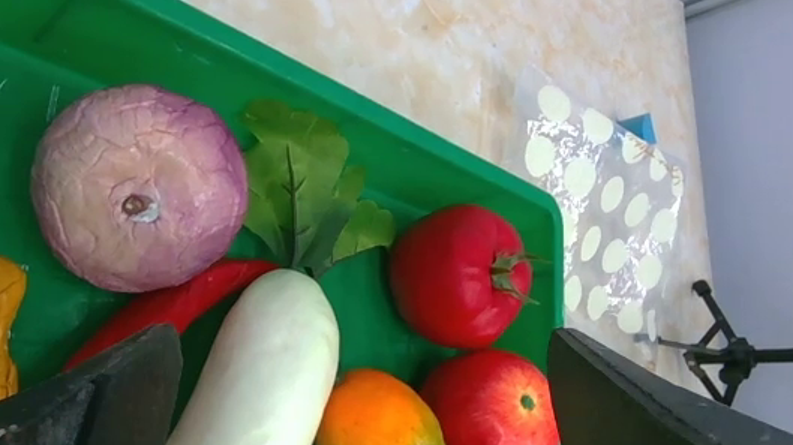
> If the gripper moved left, as seen from its wrist camera, would that carry it toward the white radish?
yes
> An arrow in the image starts at the white radish and ends at the red tomato at (460, 271). Ignoring vertical movement, which way does it point, right or left?
right
> Turn this photo 90° to the right: does the red chili at (173, 304) end up above or below the red tomato at (460, 271)?
above
> If you push the red chili at (173, 304) sideways from its right side, as seen from the camera, does it move toward the gripper or away from the gripper?
away from the gripper
